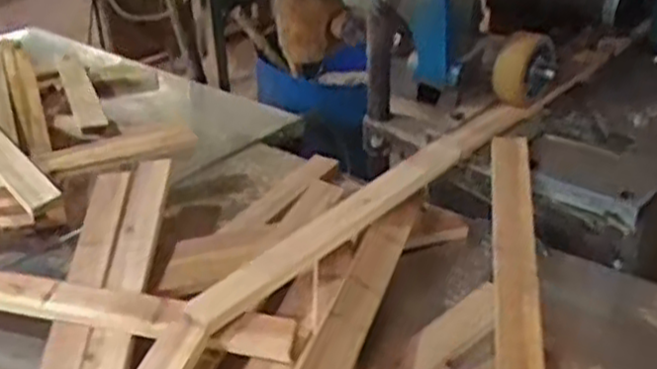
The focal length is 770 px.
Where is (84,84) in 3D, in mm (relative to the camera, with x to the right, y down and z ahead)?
(-489, -201, 1530)

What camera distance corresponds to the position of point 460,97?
1401 mm

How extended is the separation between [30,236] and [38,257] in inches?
1.33

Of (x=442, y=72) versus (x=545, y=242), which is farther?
(x=442, y=72)

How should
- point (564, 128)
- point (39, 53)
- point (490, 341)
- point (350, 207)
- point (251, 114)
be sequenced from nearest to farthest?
point (490, 341), point (350, 207), point (564, 128), point (251, 114), point (39, 53)

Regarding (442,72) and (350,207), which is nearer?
(350,207)

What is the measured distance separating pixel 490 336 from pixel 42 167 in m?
0.715

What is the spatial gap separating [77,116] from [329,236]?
0.617 metres

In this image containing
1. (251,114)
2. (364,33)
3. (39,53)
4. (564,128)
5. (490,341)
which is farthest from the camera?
(39,53)

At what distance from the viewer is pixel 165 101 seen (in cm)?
173.9

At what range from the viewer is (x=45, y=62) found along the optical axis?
1.783 m

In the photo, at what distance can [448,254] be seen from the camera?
1097 mm

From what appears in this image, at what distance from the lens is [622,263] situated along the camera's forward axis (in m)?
1.129

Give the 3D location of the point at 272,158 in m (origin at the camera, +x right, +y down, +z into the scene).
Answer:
(-0.101, -0.046, 1.383)

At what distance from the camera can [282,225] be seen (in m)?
1.105

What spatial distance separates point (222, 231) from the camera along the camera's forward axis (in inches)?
43.52

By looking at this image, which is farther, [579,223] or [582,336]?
[579,223]

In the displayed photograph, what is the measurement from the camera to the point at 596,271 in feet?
3.632

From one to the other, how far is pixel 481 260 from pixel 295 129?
606 mm

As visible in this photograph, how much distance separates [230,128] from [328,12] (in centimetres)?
36.8

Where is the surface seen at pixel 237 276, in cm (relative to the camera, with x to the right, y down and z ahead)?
(-11.7, 11.9, 99.2)

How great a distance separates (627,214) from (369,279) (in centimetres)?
39.8

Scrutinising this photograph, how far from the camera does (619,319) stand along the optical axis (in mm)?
973
